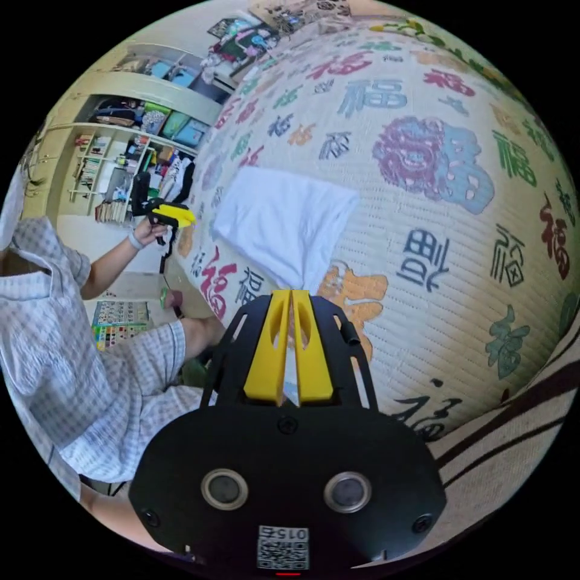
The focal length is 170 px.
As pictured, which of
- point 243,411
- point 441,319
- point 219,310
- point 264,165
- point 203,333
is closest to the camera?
point 243,411

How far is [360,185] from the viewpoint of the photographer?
0.644 ft

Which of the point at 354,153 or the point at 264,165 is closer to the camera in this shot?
the point at 354,153

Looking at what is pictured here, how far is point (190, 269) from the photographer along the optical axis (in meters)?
0.525

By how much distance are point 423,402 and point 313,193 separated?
12.49 inches

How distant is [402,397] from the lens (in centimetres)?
16.2

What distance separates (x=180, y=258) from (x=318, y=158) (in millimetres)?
643

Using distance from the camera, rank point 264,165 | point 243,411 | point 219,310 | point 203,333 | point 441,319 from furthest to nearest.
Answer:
point 203,333 > point 219,310 > point 264,165 > point 441,319 > point 243,411

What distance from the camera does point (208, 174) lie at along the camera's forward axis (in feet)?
1.645

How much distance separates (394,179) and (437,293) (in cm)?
15.3

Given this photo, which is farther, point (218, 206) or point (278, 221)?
point (218, 206)

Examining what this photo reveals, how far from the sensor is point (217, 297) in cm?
41.2

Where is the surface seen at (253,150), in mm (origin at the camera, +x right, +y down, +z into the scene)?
(-97, -367, 340)

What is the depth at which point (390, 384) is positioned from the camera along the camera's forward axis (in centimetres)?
17.4

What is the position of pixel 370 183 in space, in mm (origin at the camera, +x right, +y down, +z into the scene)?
(108, -149, 188)

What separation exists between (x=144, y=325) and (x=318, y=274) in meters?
1.968

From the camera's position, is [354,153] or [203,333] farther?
[203,333]

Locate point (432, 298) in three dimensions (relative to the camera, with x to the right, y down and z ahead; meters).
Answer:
(0.162, 0.006, 0.154)

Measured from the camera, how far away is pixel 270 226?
0.271m

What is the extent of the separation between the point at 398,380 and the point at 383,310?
0.303 ft

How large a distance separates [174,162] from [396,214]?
1010 mm

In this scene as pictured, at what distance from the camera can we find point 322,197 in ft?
0.695

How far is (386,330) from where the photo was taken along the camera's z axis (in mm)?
183
